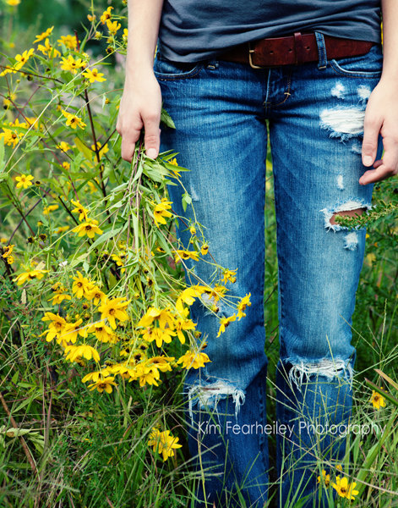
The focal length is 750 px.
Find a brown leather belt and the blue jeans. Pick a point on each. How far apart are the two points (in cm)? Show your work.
Brown leather belt: pixel (293, 51), depth ≈ 118.3 cm
Blue jeans: pixel (302, 260), depth ≈ 127.2 cm
Difference in the image plane ≈ 33.0 cm
Depth difference = 127.2 − 118.3 = 8.9 cm
Distance = √(difference in the image plane² + depth difference²) = √(33.0² + 8.9²) = 34.2 cm
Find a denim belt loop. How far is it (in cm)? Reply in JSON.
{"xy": [321, 51], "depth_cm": 118.4}
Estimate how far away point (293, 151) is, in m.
1.249
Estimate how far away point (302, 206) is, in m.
1.259
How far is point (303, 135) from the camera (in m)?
1.233
